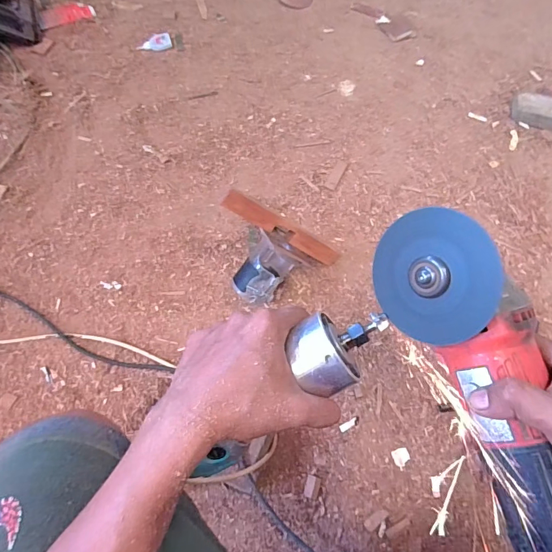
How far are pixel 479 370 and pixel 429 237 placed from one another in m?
0.10

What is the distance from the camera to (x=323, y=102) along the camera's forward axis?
972 mm

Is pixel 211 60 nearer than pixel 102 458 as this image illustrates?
No

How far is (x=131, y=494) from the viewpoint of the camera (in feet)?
0.77

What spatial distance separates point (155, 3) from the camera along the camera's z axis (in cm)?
113.9

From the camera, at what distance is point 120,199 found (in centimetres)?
82.6

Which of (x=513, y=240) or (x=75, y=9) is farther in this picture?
(x=75, y=9)

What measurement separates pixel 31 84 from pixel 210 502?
38.38 inches

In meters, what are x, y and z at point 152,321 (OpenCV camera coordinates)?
(-0.217, 0.080, 0.721)

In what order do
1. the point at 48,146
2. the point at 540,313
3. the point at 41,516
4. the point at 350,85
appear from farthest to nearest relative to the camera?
the point at 350,85, the point at 48,146, the point at 540,313, the point at 41,516

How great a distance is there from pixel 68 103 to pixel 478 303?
3.254ft

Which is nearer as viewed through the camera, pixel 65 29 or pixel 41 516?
pixel 41 516

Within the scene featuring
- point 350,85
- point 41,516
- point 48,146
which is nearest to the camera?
point 41,516

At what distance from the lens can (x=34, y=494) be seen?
0.27 meters

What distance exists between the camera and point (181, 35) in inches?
41.75

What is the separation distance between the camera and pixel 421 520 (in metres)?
0.60

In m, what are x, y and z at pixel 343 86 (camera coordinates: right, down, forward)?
(0.163, -0.460, 0.998)

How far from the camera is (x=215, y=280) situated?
759 mm

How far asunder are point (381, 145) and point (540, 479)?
2.611ft

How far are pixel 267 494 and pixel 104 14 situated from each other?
121.0 centimetres

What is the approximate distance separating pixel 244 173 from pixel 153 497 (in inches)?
28.44

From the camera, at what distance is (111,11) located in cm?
110.4

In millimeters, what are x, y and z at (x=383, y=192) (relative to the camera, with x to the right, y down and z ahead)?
(225, -176, 858)
